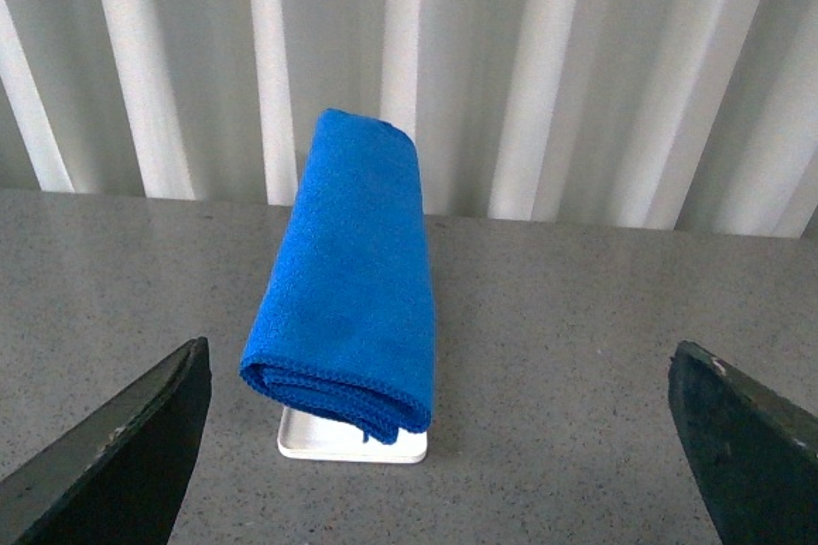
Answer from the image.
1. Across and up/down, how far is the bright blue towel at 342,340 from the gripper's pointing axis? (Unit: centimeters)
Go 3.1 cm left and 13.0 cm down.
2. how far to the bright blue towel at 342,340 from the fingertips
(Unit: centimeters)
About 21.1 cm straight-line.
